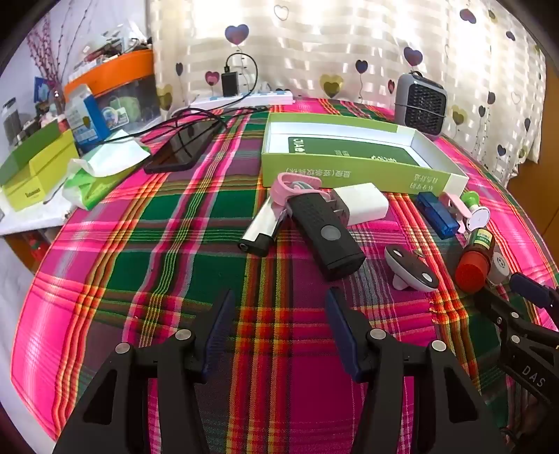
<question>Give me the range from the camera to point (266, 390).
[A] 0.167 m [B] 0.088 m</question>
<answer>[B]</answer>
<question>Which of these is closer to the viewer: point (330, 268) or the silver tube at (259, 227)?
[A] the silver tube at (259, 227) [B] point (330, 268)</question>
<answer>[B]</answer>
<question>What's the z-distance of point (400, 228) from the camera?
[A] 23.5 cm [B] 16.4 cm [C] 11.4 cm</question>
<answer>[B]</answer>
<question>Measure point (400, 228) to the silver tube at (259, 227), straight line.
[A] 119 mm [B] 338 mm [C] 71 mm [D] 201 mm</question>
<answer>[A]</answer>
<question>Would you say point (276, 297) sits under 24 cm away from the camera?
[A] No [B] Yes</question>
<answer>[B]</answer>
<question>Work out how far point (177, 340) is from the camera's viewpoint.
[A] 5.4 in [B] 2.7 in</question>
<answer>[B]</answer>
